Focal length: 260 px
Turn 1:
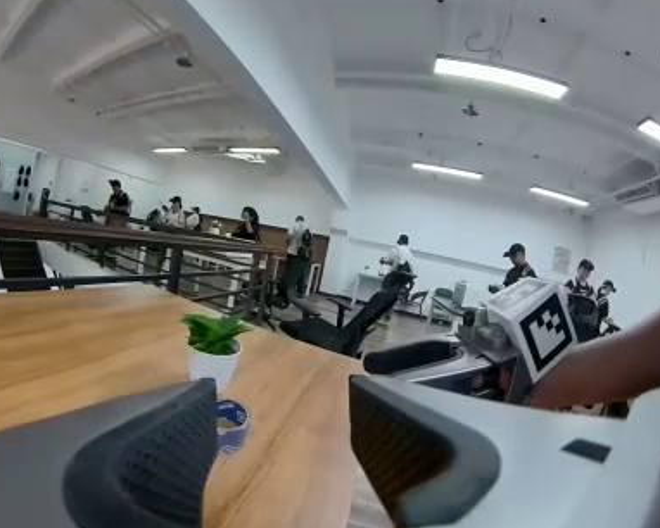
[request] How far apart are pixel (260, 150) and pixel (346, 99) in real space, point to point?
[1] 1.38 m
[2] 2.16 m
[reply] 2
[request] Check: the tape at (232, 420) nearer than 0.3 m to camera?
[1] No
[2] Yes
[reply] 1
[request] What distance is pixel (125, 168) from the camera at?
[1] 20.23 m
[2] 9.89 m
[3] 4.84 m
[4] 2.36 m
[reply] 3
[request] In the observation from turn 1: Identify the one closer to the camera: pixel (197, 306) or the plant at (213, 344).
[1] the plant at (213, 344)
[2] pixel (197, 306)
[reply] 1
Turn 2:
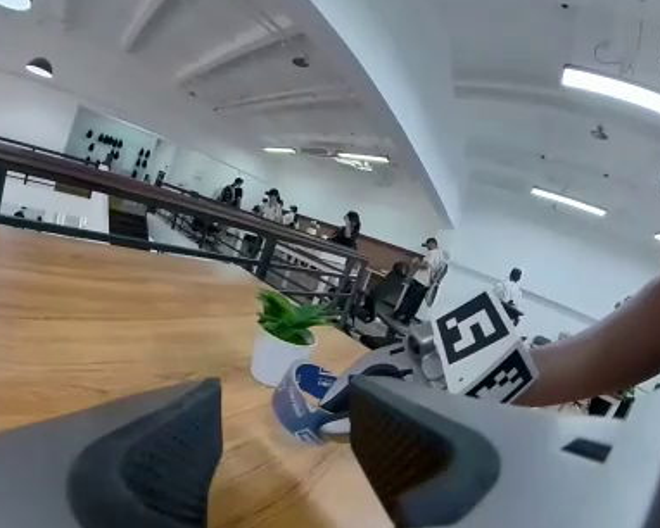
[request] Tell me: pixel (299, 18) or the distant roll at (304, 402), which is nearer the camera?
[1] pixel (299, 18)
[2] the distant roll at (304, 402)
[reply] 2
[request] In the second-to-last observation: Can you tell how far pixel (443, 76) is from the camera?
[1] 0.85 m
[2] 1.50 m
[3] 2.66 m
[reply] 3
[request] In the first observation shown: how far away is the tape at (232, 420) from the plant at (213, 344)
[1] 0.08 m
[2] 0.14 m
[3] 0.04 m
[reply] 2
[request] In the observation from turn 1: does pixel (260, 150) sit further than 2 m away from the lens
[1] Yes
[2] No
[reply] 1
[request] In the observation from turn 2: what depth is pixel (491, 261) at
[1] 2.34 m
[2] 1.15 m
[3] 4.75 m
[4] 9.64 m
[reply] 3
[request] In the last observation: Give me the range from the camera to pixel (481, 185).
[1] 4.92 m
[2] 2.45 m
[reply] 1
